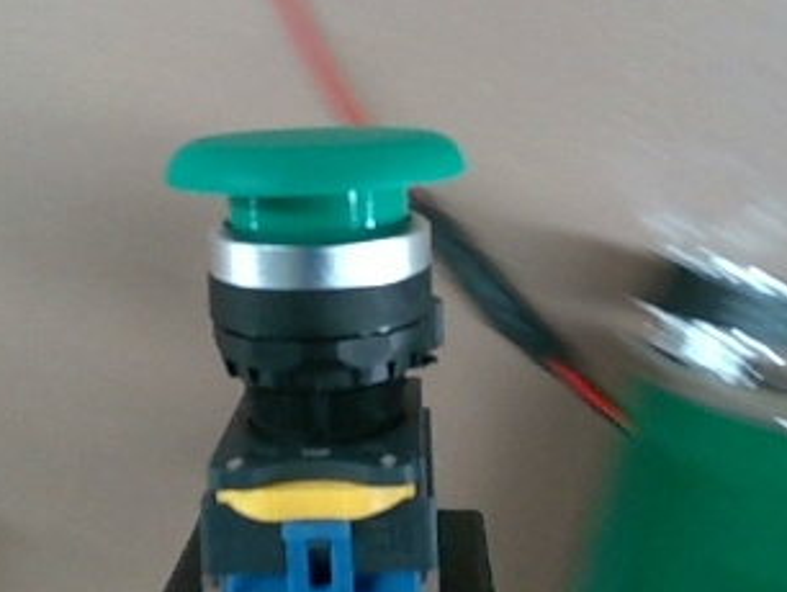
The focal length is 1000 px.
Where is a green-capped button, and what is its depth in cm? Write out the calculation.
Location: (302, 186)
Edge pixels: (181, 189), (425, 183)
Size in pixels = sqrt((425 - 181)^2 + (189 - 183)^2) = 244 px
Physical size ≈ 2.7 cm
Depth = focal length * physical size / size in pixels = 1000 * 2.7 / 244 = 11.1 cm
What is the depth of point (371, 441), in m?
0.110
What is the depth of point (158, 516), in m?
0.287
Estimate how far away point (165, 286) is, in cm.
28.2
